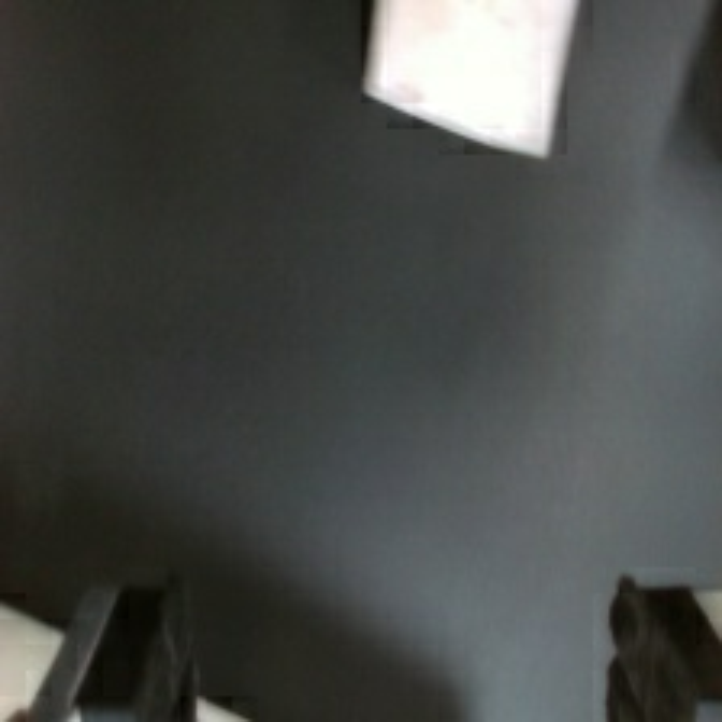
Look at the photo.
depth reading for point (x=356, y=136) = 115 millimetres
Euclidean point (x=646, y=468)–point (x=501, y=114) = 76 millimetres
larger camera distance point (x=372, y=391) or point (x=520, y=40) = point (x=372, y=391)
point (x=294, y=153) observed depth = 115 millimetres
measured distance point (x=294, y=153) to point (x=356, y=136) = 14 millimetres
